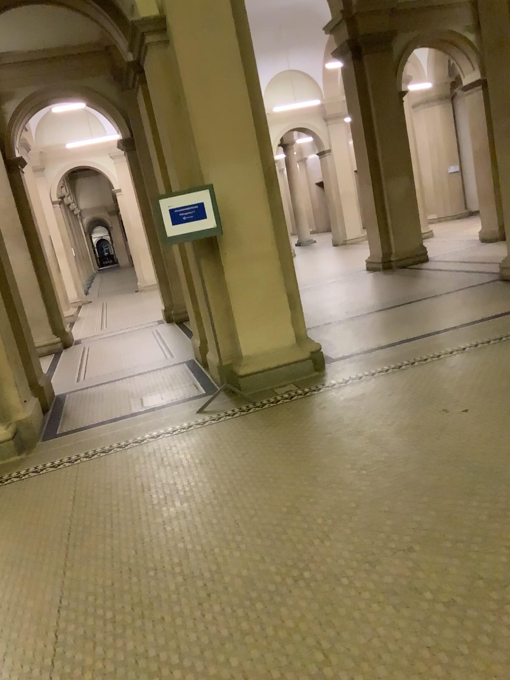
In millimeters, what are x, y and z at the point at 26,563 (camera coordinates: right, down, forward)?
(-1157, 1174, 2871)

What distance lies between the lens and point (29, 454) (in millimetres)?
4520

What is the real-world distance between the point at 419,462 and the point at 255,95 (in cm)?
342

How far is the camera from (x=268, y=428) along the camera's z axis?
4086 mm

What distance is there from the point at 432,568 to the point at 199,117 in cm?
387

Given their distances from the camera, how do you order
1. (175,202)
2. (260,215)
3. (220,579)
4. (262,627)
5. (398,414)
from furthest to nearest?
(260,215)
(175,202)
(398,414)
(220,579)
(262,627)

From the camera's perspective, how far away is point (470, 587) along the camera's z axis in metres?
2.07

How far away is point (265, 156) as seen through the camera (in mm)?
4938

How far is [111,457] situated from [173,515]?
3.96 ft

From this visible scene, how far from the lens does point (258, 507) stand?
9.75 ft

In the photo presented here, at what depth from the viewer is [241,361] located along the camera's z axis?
16.2 feet

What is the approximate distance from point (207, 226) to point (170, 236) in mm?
321

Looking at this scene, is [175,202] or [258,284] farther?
[258,284]

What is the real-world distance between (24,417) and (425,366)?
339 cm

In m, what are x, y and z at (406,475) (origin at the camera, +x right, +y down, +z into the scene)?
(0.80, 0.75, 2.96)

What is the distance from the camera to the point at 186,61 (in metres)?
4.59

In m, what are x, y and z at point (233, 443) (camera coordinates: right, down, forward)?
(-0.14, 0.77, 3.92)

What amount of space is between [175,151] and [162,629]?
3.94m

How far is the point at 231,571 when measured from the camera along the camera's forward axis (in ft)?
8.09

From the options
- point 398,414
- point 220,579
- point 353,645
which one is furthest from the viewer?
point 398,414

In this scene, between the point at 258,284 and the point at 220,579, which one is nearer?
the point at 220,579

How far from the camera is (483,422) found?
3.37m

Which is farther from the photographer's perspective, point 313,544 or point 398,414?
point 398,414
